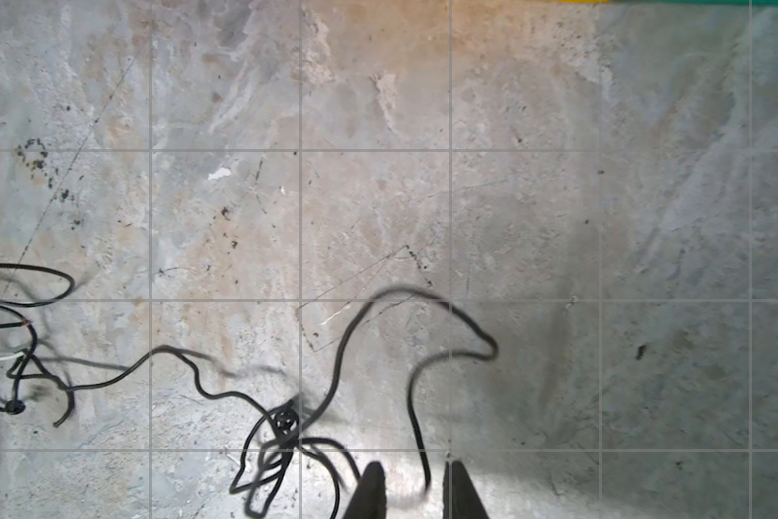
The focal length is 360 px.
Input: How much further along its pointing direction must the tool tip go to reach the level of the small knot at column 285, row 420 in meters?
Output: 0.046 m
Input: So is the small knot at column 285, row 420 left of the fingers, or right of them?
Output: left
